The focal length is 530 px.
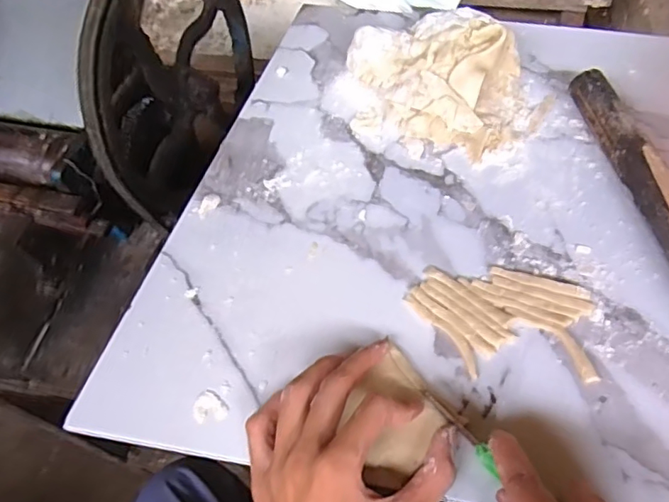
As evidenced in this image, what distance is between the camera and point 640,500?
0.930 feet

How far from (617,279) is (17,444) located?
1.25m

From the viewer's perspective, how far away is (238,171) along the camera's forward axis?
489mm

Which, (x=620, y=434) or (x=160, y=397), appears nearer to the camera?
(x=620, y=434)

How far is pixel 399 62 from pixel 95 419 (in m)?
0.37

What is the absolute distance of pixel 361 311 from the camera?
0.39m

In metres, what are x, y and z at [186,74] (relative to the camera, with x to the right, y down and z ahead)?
(-0.139, -0.173, 0.553)

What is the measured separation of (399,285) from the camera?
0.39 metres

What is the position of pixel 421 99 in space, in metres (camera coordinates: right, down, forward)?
(0.079, -0.133, 0.461)

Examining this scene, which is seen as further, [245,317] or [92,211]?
[92,211]

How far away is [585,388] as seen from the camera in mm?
324

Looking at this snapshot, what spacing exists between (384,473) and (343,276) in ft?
0.47

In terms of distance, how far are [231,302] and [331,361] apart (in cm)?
10.2

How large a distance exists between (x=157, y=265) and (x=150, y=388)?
0.10m

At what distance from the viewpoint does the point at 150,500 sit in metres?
0.64

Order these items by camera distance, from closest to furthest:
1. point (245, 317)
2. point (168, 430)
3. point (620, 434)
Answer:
point (620, 434)
point (168, 430)
point (245, 317)

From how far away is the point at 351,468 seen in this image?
280 millimetres

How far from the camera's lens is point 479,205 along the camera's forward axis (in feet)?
1.39

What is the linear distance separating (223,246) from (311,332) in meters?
0.11

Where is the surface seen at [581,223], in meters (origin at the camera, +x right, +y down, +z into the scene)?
(0.198, -0.022, 0.398)

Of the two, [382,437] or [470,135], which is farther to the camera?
[470,135]

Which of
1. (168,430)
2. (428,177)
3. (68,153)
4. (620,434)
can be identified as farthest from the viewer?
(68,153)

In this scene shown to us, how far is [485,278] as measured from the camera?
0.38 meters
